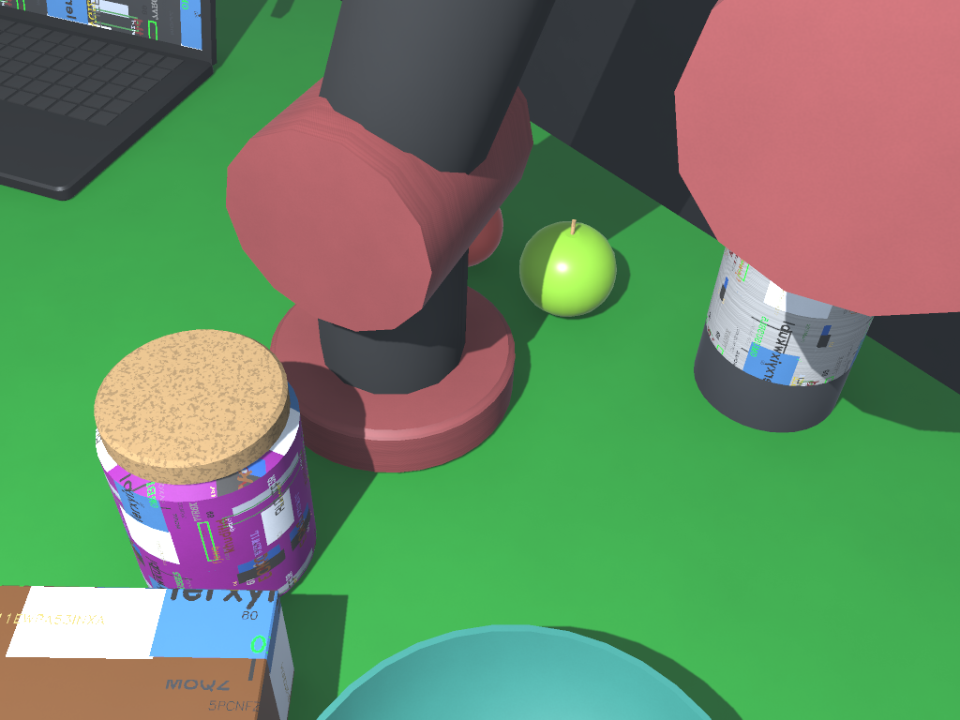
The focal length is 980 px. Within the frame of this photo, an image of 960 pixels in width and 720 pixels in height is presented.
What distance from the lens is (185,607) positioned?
1.321ft

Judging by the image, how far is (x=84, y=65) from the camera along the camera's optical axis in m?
0.824

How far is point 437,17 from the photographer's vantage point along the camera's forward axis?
372 mm

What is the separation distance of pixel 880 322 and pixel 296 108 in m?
0.449

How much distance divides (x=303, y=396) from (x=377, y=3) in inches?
9.06

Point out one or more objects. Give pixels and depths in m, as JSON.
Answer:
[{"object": "jar", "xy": [207, 463], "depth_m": 0.399}]

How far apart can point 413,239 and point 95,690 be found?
22.0 cm

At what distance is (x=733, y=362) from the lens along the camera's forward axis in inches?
22.01

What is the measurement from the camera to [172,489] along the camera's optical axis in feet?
1.335

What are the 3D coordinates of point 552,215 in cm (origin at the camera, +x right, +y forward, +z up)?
(5.3, 72.1, 10.6)

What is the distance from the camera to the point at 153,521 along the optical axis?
421 mm

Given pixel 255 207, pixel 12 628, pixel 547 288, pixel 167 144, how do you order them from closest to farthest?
pixel 12 628 → pixel 255 207 → pixel 547 288 → pixel 167 144

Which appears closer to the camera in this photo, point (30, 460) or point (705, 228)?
point (30, 460)

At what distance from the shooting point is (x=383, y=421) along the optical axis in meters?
0.527

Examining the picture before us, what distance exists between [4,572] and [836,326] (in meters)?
0.446

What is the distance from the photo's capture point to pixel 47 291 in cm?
64.2

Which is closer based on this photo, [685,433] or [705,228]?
[685,433]

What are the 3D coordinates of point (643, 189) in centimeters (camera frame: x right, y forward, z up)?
(13.6, 81.6, 14.1)
